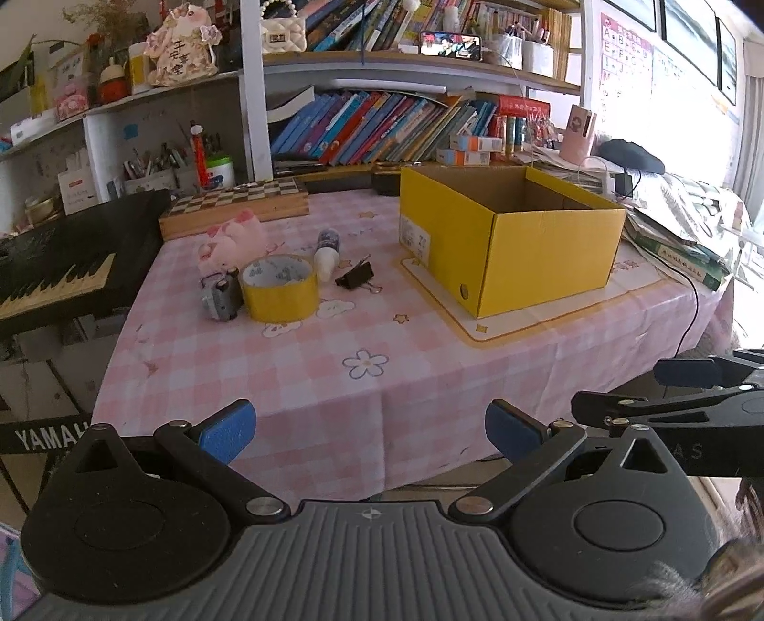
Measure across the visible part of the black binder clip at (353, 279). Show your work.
Actual size: about 4.6 cm
Endpoints: (338, 285), (373, 273)
Size in the image = sqrt((373 - 338)^2 + (285 - 273)^2) = 37 px
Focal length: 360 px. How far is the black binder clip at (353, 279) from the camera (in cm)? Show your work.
Depth = focal length * actual size / size in the image = 360 * 4.6 / 37 = 44.8 cm
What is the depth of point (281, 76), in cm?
78.1
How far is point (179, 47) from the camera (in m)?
0.479
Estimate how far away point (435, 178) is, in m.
0.480
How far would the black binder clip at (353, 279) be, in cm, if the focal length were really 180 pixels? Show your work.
Depth = focal length * actual size / size in the image = 180 * 4.6 / 37 = 22.4 cm
